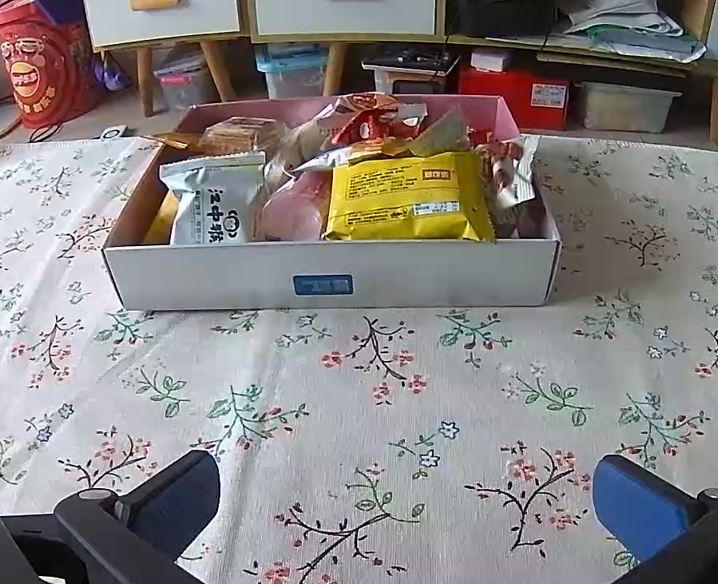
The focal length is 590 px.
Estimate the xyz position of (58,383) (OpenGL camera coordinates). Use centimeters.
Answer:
(-17.2, -5.0, -30.6)

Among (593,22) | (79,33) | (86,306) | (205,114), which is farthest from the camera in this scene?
(79,33)

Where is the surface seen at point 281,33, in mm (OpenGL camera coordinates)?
(-166, 529, -1135)

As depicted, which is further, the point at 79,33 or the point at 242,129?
the point at 79,33

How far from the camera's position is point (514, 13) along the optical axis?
1024 mm

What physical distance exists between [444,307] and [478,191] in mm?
67

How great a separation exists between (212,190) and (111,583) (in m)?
0.282

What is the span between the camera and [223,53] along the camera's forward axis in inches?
48.37

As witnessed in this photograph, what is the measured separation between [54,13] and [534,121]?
1.132m

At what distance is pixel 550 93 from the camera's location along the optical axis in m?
1.134

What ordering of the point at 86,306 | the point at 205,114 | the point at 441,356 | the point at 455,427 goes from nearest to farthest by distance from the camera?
the point at 455,427 → the point at 441,356 → the point at 86,306 → the point at 205,114

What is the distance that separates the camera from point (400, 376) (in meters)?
0.294

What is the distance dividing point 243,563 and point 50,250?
29.5 cm

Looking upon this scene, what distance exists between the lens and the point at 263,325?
1.072 ft

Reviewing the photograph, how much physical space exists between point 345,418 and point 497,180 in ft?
0.508

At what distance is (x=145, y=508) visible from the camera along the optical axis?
0.096 m

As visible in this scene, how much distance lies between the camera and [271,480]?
25.1 centimetres

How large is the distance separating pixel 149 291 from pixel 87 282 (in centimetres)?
7.7

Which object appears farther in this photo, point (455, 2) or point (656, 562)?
point (455, 2)

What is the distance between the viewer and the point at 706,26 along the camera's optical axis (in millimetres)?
958

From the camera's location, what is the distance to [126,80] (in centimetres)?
128.9

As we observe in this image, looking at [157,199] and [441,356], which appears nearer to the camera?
[441,356]

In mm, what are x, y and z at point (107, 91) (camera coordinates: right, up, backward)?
(-683, 539, -1436)
